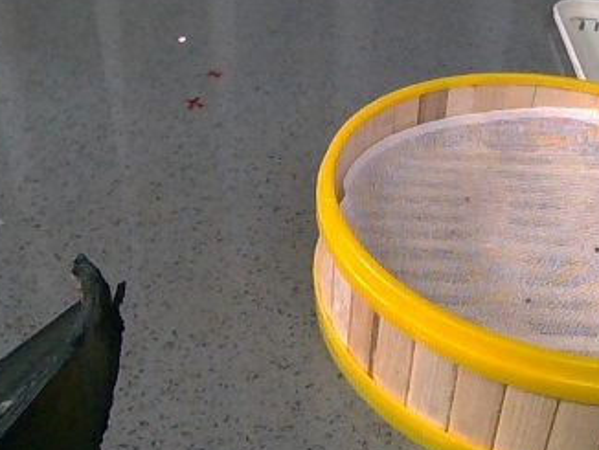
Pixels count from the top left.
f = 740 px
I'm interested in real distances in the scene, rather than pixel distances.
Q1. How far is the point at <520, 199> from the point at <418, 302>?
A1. Approx. 0.144 m

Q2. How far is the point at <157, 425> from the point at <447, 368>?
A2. Approx. 0.118 m

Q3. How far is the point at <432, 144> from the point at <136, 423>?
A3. Approx. 0.208 m

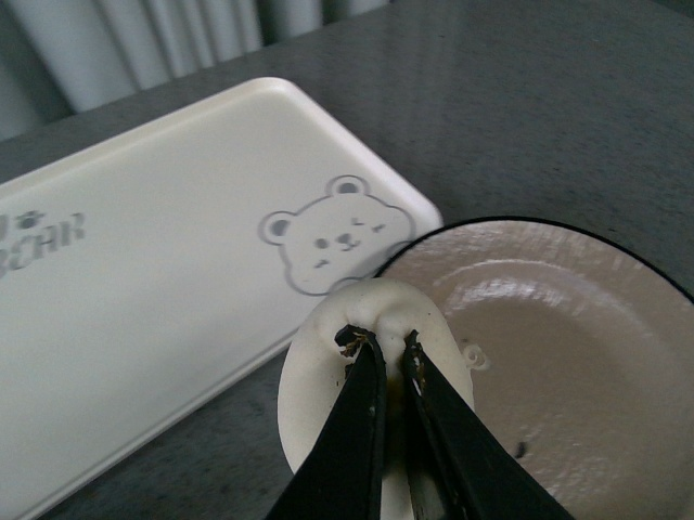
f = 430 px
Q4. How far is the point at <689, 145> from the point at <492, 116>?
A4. Approx. 0.186 m

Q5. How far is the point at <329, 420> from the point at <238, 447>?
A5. Approx. 0.208 m

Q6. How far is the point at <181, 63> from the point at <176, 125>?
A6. Approx. 0.084 m

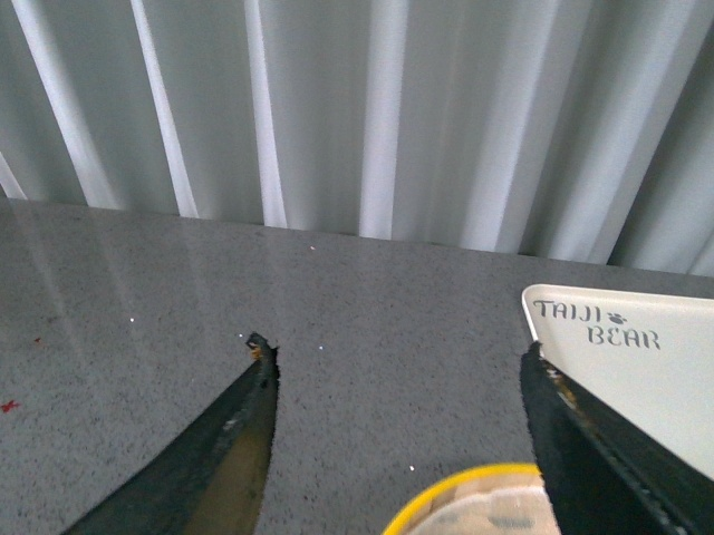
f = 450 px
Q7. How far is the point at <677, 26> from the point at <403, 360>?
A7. Approx. 0.431 m

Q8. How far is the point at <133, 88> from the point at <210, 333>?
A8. Approx. 0.367 m

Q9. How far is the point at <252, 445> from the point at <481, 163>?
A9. Approx. 0.558 m

